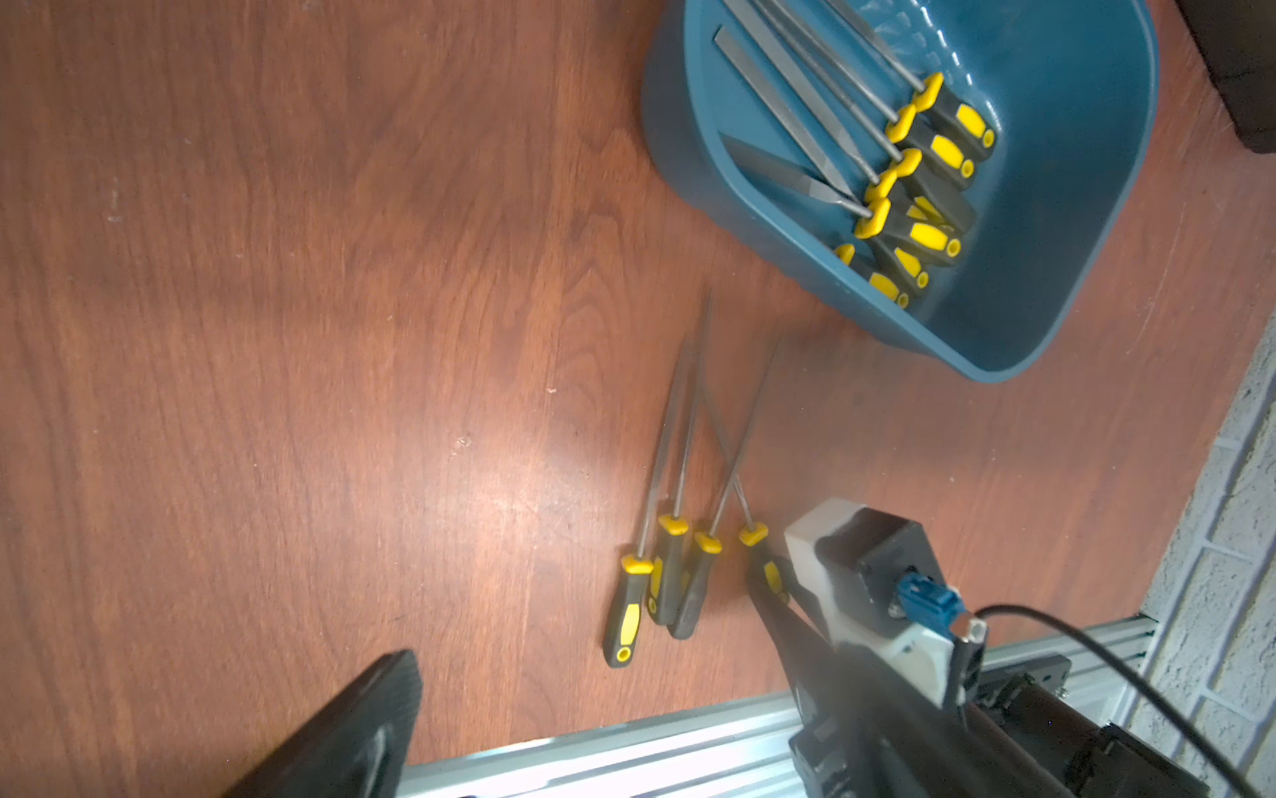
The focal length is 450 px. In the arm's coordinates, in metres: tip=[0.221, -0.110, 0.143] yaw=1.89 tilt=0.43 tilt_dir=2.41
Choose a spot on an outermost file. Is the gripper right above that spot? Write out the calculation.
Outermost file: at (752, 535)
Where the gripper would land: (525, 447)
Gap right in the picture ~ 0.133 m
Gap up in the picture ~ -0.070 m
Picture right, in the arm's axes = (cos(yaw), sin(yaw)) = (cos(1.89), sin(1.89)) = (-0.314, 0.949)
Picture up, in the arm's axes = (-sin(yaw), cos(yaw)) = (-0.949, -0.314)
Move = gap right * picture right + gap up * picture up = 0.133 * (-0.314, 0.949) + (-0.070) * (-0.949, -0.314) = (0.025, 0.148) m
Target = tip + move = (0.221, -0.110) + (0.025, 0.148) = (0.246, 0.038) m
Length of the move = sqrt(0.025**2 + 0.148**2) = 0.150 m
Lined up (within 0.02 m)? 0.150 >= 0.02, so no
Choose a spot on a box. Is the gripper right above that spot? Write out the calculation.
Box: at (1001, 362)
Where the gripper would land: (525, 447)
Gap right in the picture ~ 0.240 m
Gap up in the picture ~ 0.032 m
Picture right, in the arm's axes = (cos(yaw), sin(yaw)) = (cos(1.89), sin(1.89)) = (-0.314, 0.949)
Picture up, in the arm's axes = (-sin(yaw), cos(yaw)) = (-0.949, -0.314)
Move = gap right * picture right + gap up * picture up = 0.240 * (-0.314, 0.949) + 0.032 * (-0.949, -0.314) = (-0.106, 0.218) m
Target = tip + move = (0.221, -0.110) + (-0.106, 0.218) = (0.115, 0.108) m
Length of the move = sqrt((-0.106)**2 + 0.218**2) = 0.242 m
Lined up (within 0.02 m)? 0.242 >= 0.02, so no
